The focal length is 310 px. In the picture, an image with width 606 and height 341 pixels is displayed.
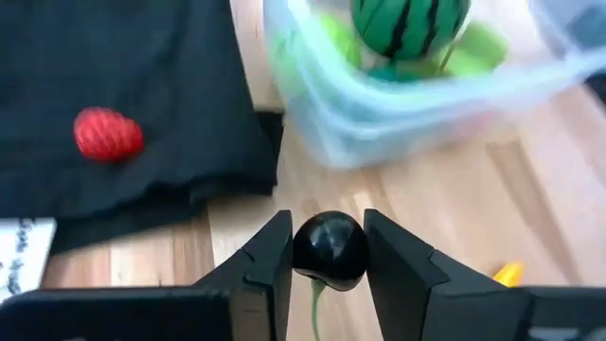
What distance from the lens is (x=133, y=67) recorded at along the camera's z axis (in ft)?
0.567

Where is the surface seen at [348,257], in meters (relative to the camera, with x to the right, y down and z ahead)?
(0.013, 0.025, 0.090)

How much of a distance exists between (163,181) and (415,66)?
140 millimetres

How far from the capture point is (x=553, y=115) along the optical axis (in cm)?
23.8

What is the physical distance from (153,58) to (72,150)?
0.222 feet

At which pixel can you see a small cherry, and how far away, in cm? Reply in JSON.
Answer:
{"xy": [329, 248], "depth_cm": 9.0}

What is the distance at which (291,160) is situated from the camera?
0.176m

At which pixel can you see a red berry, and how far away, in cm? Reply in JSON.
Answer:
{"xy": [109, 134], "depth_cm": 14.1}

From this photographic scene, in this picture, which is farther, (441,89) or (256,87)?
(256,87)

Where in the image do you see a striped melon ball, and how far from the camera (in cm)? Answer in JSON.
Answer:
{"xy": [409, 26], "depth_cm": 14.7}

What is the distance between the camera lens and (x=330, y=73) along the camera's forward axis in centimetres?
9.8

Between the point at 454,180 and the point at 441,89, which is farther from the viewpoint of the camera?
the point at 454,180

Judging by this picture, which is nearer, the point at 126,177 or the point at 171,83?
the point at 126,177

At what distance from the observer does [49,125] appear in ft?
0.496

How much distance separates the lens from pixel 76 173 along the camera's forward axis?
142 mm

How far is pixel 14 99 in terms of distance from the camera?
15.5 centimetres

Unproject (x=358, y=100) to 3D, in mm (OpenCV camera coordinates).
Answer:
(17, -23, 99)

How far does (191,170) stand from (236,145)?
0.024 metres

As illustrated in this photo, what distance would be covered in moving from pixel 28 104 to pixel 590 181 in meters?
0.349

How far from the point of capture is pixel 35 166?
0.141 meters
